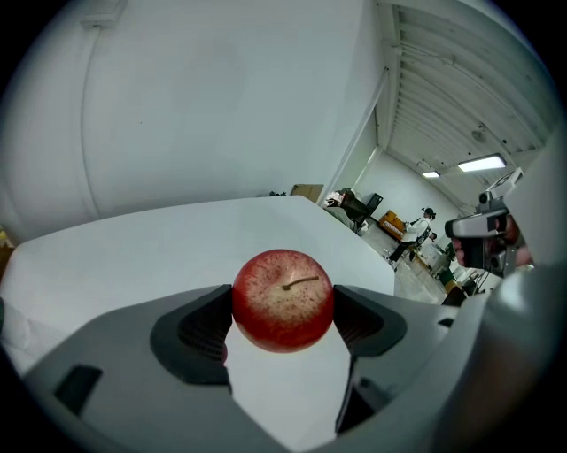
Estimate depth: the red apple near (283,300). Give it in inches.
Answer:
2.6in from the camera.
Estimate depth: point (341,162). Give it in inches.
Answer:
56.0in from the camera.
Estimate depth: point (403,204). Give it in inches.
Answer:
153.7in from the camera.
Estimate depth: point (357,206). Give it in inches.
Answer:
71.7in from the camera.
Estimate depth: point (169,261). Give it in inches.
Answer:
7.9in from the camera.
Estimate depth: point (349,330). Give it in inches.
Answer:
2.4in from the camera.
